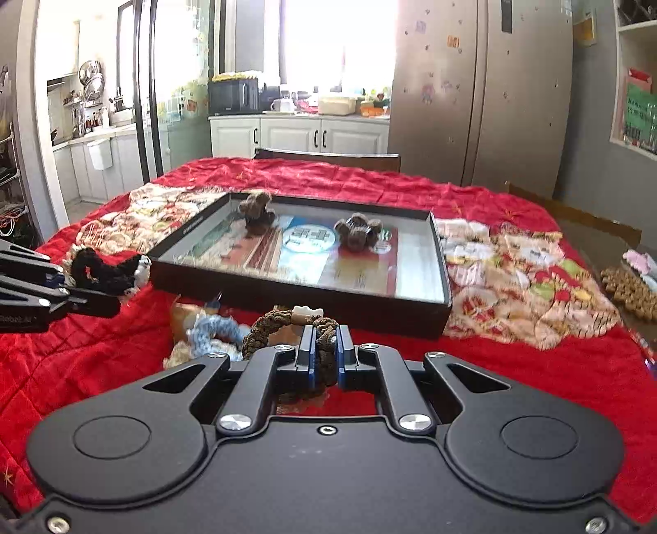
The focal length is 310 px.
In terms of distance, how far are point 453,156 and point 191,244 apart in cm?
132.1

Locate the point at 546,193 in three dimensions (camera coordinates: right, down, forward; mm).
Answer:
(1111, -332, 1232)

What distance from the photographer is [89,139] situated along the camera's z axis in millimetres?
2293

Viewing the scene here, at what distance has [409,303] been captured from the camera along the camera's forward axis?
24.7cm

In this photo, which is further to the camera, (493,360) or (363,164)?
(363,164)

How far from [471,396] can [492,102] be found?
151.2 cm

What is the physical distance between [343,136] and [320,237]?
158.6cm

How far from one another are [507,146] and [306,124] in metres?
1.23

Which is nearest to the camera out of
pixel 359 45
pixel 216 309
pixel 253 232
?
pixel 216 309

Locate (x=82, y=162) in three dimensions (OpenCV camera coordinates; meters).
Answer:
(-2.711, -1.071, 2.459)

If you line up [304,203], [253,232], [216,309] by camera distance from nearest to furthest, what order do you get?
1. [216,309]
2. [253,232]
3. [304,203]

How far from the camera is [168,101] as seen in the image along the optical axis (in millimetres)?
1763

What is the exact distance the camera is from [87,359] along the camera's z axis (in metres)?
0.21

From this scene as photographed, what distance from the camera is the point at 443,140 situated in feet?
4.30

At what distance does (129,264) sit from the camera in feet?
0.67

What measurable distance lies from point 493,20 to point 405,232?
133.8cm

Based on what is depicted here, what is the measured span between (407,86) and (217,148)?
4.938ft

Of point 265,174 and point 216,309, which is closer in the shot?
point 216,309

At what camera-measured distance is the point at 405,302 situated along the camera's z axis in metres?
0.25

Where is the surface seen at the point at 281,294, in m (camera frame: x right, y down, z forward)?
(-0.041, 0.032, 0.272)

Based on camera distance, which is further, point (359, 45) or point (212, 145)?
point (212, 145)

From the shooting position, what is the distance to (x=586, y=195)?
96.9cm

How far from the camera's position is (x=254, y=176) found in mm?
652
